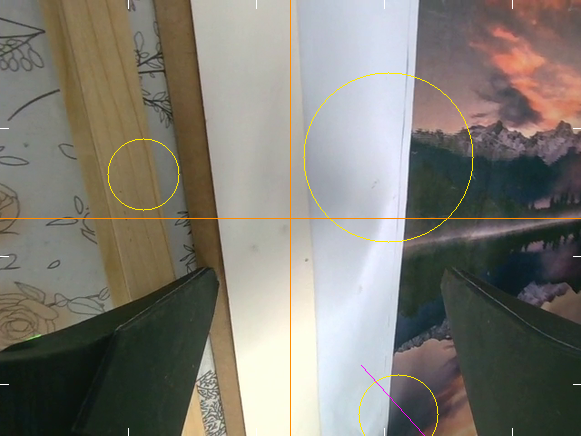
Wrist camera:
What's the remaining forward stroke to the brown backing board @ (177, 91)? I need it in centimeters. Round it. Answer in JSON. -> {"value_cm": 4}
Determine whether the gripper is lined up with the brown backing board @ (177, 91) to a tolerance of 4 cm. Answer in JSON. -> {"value": false}
